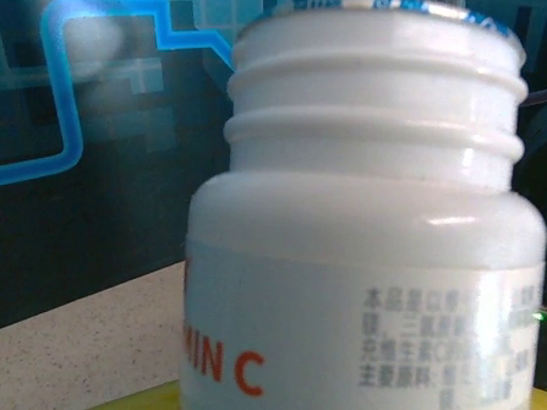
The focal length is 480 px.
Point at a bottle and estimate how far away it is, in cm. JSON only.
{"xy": [365, 269], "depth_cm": 4.5}
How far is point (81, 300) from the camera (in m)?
0.51
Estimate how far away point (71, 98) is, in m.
0.43
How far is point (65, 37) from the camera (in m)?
0.41
